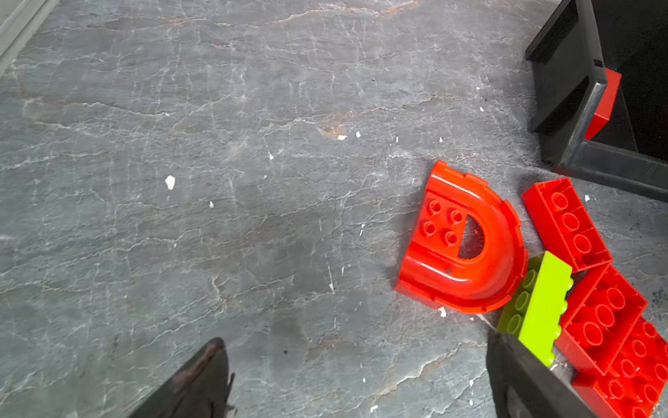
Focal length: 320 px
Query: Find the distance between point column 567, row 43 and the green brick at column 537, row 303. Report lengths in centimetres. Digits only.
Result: 21.1
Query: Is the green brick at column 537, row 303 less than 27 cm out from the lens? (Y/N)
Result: Y
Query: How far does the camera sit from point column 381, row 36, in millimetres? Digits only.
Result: 308
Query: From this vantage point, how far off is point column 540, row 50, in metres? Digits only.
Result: 0.293
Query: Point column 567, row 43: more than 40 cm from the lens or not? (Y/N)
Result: N
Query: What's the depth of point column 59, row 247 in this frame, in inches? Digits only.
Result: 8.6
